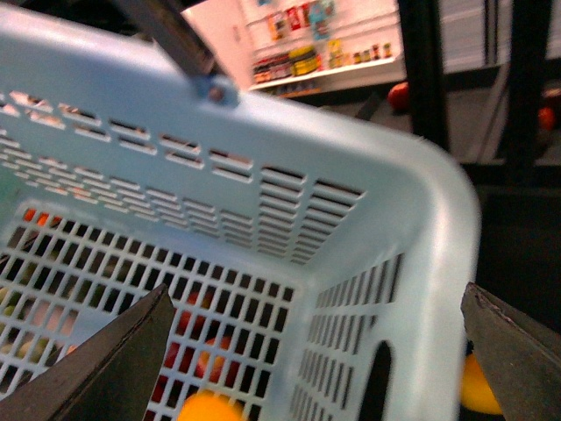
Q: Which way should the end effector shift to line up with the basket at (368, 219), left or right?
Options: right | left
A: right
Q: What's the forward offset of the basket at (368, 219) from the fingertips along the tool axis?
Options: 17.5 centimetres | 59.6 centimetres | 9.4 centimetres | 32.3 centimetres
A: 9.4 centimetres
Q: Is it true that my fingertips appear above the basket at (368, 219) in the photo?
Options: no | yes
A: no
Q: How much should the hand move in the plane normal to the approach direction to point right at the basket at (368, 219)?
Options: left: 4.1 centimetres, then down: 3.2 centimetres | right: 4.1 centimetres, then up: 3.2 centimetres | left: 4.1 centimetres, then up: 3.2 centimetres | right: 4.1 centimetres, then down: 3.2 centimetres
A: right: 4.1 centimetres, then down: 3.2 centimetres
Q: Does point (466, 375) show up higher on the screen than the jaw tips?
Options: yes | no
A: no
